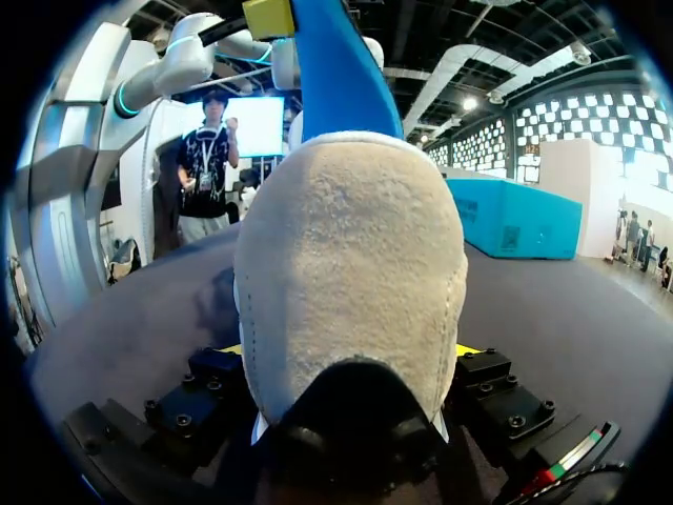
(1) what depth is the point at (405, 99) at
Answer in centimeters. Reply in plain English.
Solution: The estimated depth of the point at (405, 99) from the camera is 522.7cm.
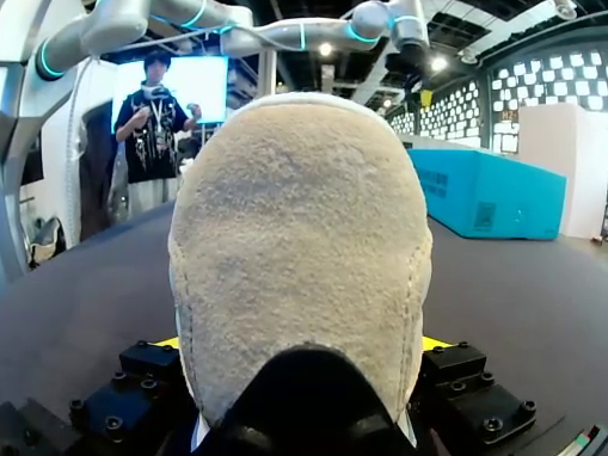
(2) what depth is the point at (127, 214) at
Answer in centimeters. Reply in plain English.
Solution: The estimated depth of the point at (127, 214) from the camera is 207.1cm.
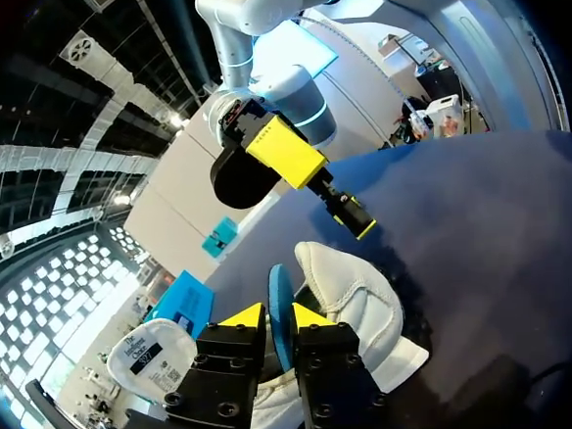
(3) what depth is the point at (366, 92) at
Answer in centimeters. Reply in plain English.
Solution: The estimated depth of the point at (366, 92) from the camera is 203.6cm.
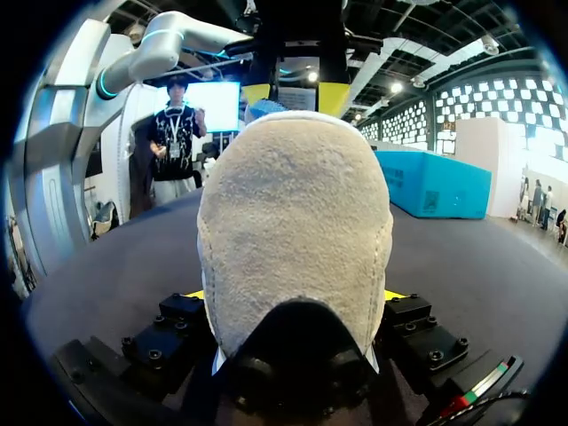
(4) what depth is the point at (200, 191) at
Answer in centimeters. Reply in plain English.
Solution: The estimated depth of the point at (200, 191) from the camera is 58.0cm.
